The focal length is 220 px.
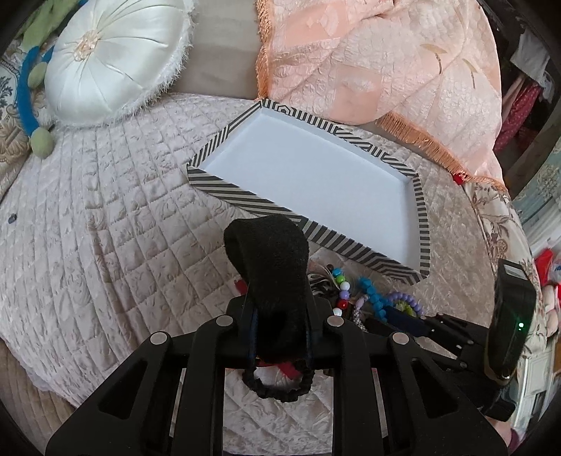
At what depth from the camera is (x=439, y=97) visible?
0.333 m

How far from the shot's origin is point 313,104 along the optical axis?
0.408m

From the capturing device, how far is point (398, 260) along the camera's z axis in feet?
0.872

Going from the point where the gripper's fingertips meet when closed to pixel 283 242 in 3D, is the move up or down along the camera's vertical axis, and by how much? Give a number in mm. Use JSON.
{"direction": "up", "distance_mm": 28}

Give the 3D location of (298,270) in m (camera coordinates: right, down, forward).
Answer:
(0.010, 0.019, 0.098)

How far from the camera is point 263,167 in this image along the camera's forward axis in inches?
11.72

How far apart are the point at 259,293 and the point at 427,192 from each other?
1.516 ft

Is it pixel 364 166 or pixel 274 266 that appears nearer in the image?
pixel 274 266

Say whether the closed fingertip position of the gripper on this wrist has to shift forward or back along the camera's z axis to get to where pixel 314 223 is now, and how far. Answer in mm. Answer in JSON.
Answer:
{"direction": "forward", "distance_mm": 92}

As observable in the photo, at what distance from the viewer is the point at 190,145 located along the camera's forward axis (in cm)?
30.4

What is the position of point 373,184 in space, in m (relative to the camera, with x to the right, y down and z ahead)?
(0.164, -0.078, 0.339)

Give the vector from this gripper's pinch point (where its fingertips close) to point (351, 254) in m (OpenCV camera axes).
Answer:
(0.087, -0.007, 0.110)

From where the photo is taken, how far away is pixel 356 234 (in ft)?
0.892

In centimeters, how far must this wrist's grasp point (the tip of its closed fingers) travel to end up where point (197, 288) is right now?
10.3

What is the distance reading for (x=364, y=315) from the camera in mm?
191

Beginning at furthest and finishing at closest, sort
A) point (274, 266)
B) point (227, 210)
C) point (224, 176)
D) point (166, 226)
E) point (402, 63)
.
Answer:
point (402, 63), point (224, 176), point (227, 210), point (166, 226), point (274, 266)

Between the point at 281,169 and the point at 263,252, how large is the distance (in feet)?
0.718

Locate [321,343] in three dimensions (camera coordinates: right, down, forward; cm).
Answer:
(1.6, 4.1, 7.0)

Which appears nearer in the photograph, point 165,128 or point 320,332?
point 320,332

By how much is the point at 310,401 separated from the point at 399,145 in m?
0.572

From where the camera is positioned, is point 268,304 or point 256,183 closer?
point 268,304

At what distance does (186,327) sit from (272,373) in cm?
8.9

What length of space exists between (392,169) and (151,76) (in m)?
0.485

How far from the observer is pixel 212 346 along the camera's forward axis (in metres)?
0.065

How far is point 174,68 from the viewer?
0.283m

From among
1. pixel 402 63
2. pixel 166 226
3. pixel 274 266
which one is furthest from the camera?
pixel 402 63

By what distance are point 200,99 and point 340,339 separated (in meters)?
0.511
